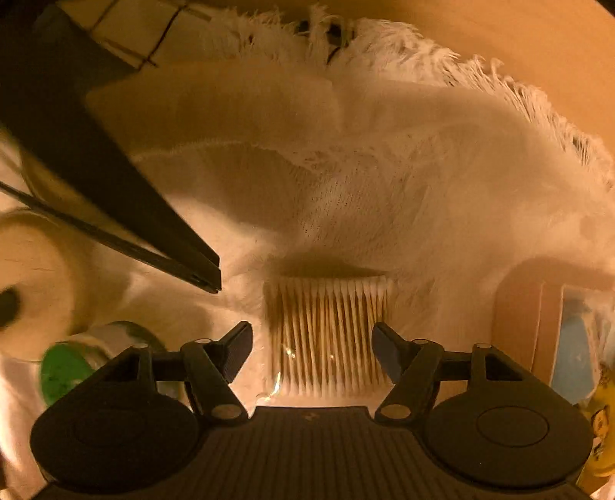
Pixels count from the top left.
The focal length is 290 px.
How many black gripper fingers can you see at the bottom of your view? There are two black gripper fingers.
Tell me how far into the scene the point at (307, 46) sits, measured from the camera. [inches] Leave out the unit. 3.9
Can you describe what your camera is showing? A squarish ribbed object lies on a pale, fringed cloth in warm light, with other items around the edges of the view.
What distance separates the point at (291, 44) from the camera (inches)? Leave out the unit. 3.9
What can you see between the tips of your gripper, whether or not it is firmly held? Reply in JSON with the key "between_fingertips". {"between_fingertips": "a squarish, ribbed, tan object"}
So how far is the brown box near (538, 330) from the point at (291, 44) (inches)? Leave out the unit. 8.2
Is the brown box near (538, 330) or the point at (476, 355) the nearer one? point at (476, 355)
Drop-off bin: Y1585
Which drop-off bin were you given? The drop-off bin is Y1585.
